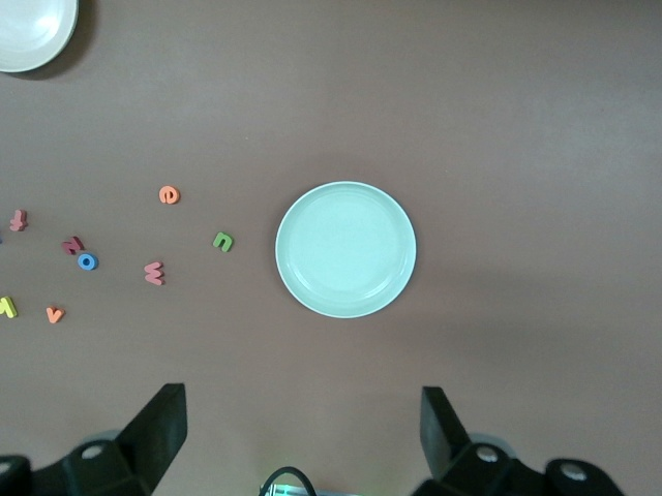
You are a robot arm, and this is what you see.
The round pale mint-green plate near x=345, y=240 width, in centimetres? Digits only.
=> 19.7
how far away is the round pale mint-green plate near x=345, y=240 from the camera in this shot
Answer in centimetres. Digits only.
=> 58.0
